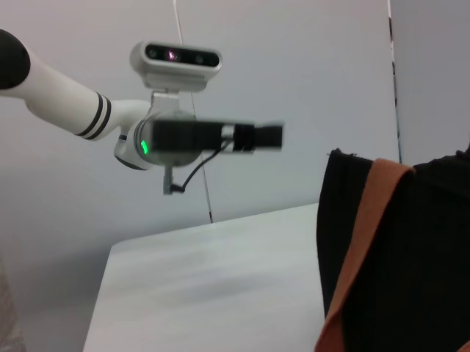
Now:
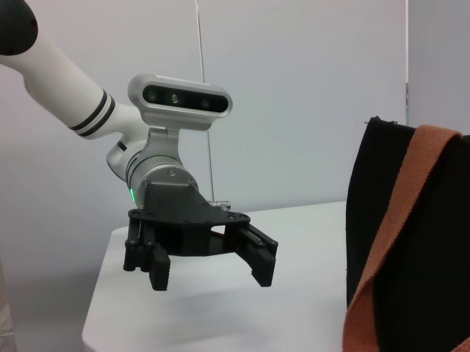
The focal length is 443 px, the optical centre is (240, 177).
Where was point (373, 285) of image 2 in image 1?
[341, 317]
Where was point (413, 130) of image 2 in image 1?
[370, 164]
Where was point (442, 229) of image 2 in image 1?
[400, 266]
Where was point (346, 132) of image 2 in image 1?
[338, 134]
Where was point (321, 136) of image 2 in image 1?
[313, 140]
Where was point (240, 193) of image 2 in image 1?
[235, 201]
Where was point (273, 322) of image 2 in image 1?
[259, 342]
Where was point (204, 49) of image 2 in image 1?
hidden
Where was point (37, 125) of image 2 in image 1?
[29, 146]
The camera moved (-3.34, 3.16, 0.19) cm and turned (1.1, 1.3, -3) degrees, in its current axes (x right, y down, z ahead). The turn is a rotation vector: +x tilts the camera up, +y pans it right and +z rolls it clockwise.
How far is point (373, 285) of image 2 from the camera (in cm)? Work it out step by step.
In image 1: (341, 317)
Lens distortion: small
Corrected for the turn = (341, 317) rotated by (-1.1, -1.3, 3) degrees = (323, 331)
Disparity in x = 323 − 373 = -50 px
Pixels from centre = 323 − 240 = 83 px
Depth = (focal length × move right − pixels from centre × move ahead) / disparity = (443 × (-3.34) − 83 × 0.19) / (-50) = (-1479.62 − 15.77) / (-50) = -1495.39 / (-50) = 29.9 cm
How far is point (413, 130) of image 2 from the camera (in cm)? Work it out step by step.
In image 1: (370, 164)
Lens distortion: small
Corrected for the turn = (370, 164) rotated by (-1.1, -1.3, 3) degrees = (359, 179)
Disparity in x = 359 − 413 = -54 px
Pixels from centre = 359 − 240 = 119 px
Depth = (focal length × move right − pixels from centre × move ahead) / disparity = (443 × (-3.34) − 119 × 0.19) / (-54) = (-1479.62 − 22.61) / (-54) = -1502.23 / (-54) = 27.8 cm
